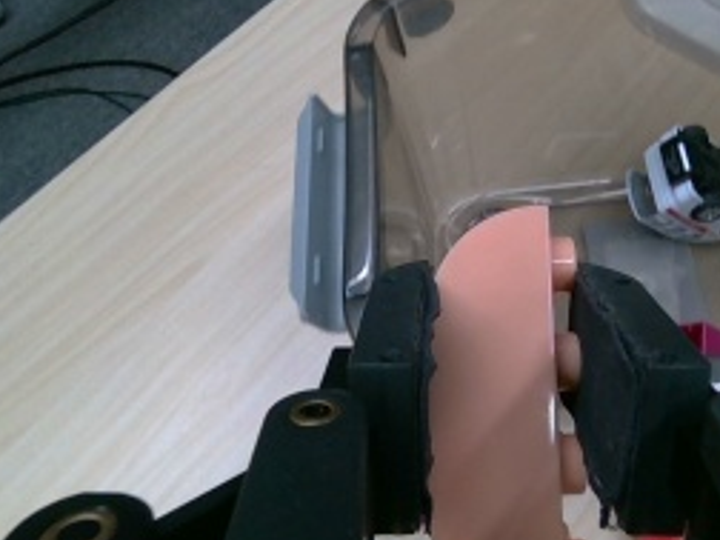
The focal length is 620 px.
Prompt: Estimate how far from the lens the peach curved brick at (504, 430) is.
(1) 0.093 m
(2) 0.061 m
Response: (1)

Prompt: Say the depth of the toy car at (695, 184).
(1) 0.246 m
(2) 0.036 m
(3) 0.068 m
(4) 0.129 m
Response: (1)

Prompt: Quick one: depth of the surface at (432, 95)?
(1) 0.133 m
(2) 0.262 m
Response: (2)

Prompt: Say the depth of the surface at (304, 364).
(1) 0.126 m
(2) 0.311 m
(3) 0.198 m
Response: (2)

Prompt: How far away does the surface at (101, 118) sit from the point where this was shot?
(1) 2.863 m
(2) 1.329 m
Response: (2)

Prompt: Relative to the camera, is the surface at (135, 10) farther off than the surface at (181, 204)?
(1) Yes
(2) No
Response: (1)

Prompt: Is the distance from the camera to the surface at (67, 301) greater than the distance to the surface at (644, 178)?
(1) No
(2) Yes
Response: (2)

